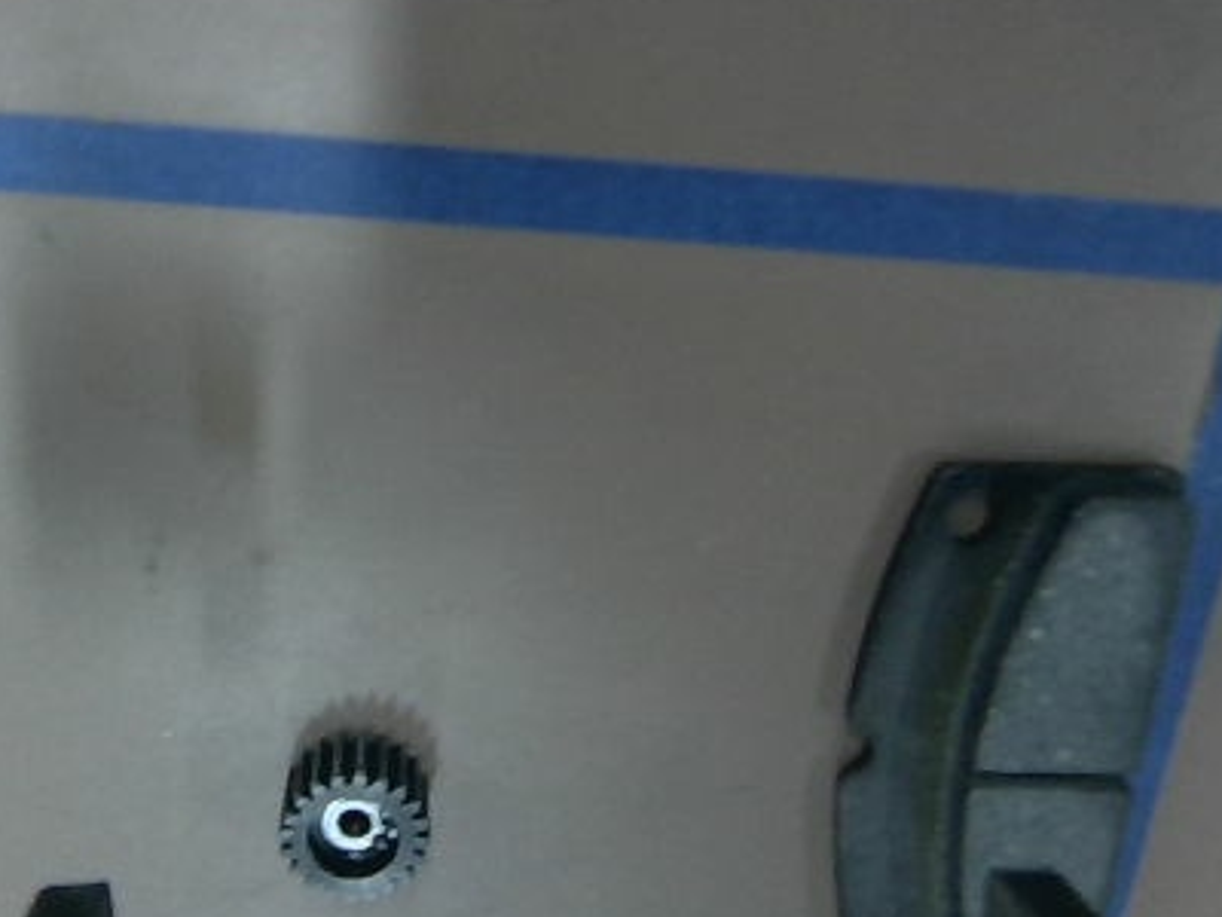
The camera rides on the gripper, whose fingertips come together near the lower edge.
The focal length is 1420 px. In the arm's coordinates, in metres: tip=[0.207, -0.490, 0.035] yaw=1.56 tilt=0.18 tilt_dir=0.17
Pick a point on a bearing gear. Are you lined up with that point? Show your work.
Bearing gear: pixel (355, 790)
Going straight down, the gripper lands at: (505, 696)
Error right in the picture ≈ -0.022 m
Error up in the picture ≈ -0.009 m
Picture right, in the arm's axes = (cos(yaw), sin(yaw)) = (cos(1.56), sin(1.56)) = (0.011, 1.000)
Picture up, in the arm's axes = (-sin(yaw), cos(yaw)) = (-1.000, 0.011)
Move = error right * picture right + error up * picture up = -0.022 * (0.011, 1.000) + (-0.009) * (-1.000, 0.011) = (0.009, -0.022) m
New position = tip + move = (0.207, -0.490) + (0.009, -0.022) = (0.216, -0.512) m
Distance to move = sqrt(0.009^2 + (-0.022)^2) = 0.024 m
Lined up (within 0.02 m)? 0.024 >= 0.02, so no
